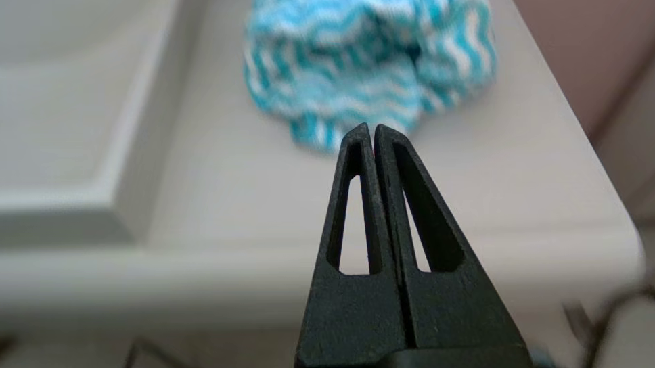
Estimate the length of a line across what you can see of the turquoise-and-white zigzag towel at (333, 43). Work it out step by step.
Actual span ≈ 21.0 cm
Opposite edges: (246, 43), (492, 43)
Span in pixels = 492 - 246 = 246 px
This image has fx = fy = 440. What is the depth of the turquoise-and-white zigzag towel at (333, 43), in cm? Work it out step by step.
Distance = focal length * actual span / span in pixels = 440 * 21.0 / 246 = 37.6 cm
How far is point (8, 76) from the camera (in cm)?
52.7
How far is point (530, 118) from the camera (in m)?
0.409
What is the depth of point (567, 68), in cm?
74.2
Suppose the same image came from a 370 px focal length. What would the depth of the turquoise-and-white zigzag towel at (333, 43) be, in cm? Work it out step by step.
Distance = focal length * actual span / span in pixels = 370 * 21.0 / 246 = 31.6 cm
